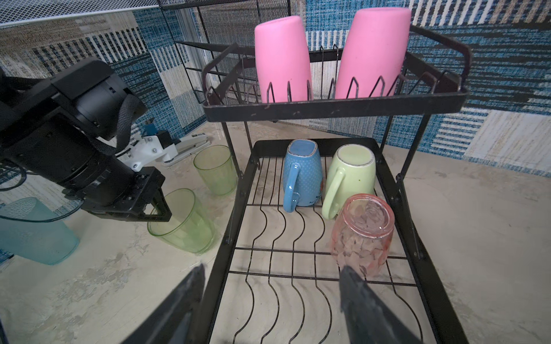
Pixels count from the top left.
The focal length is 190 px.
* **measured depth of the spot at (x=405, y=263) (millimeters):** 304
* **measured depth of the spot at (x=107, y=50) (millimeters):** 517
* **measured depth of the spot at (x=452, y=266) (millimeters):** 302
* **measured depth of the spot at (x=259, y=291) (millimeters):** 300
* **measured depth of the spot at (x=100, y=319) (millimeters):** 308
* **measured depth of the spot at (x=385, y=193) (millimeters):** 380
